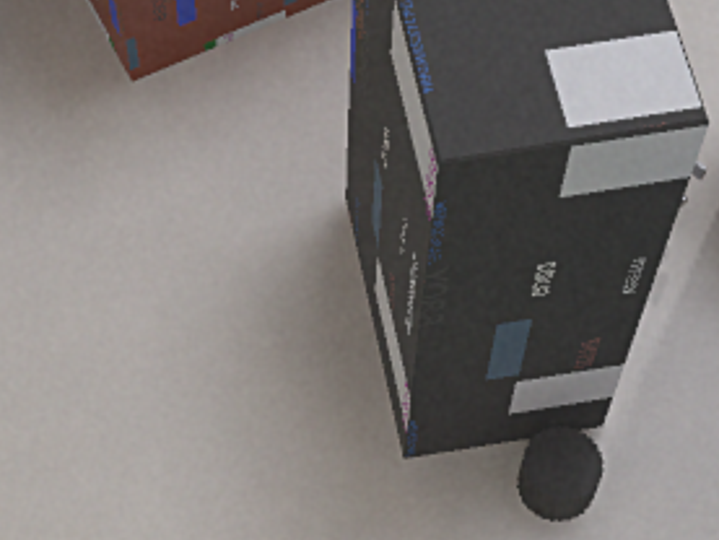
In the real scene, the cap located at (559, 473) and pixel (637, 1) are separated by 162 millimeters, point to point.
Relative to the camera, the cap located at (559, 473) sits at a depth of 534 millimeters.
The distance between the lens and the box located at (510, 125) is 412 millimeters.
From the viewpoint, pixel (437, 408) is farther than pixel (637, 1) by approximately 95 millimeters.
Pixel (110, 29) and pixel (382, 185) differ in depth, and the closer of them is pixel (382, 185).
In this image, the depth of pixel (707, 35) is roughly 637 millimeters.
